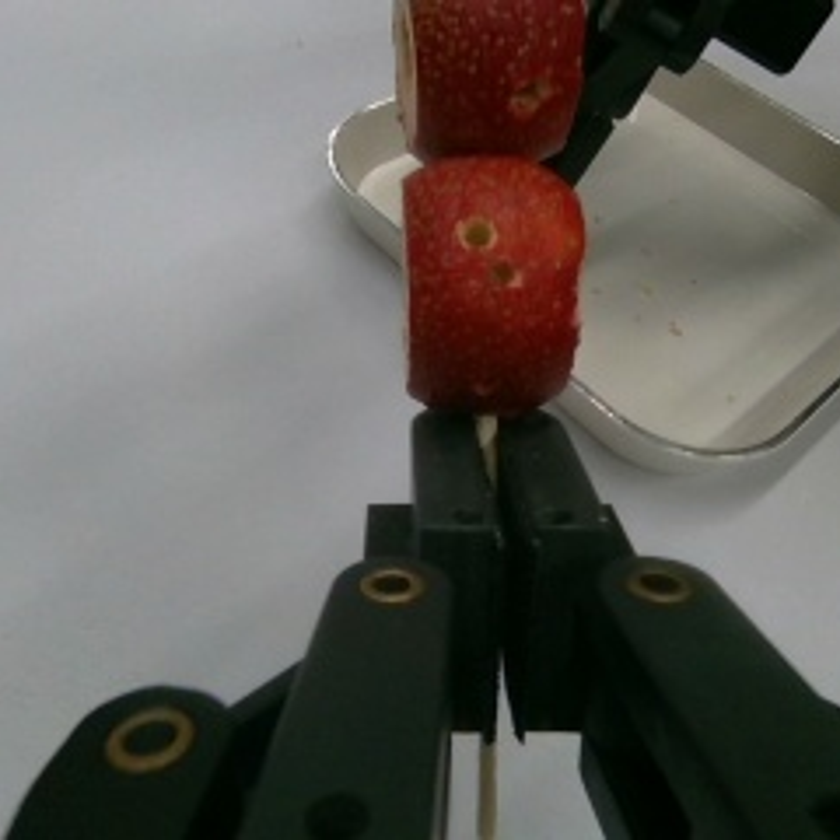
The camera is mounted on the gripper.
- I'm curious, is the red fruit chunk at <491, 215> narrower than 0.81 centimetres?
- nope
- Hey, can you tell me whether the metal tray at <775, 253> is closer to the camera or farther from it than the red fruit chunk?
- farther
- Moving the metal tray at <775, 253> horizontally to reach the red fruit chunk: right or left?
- left
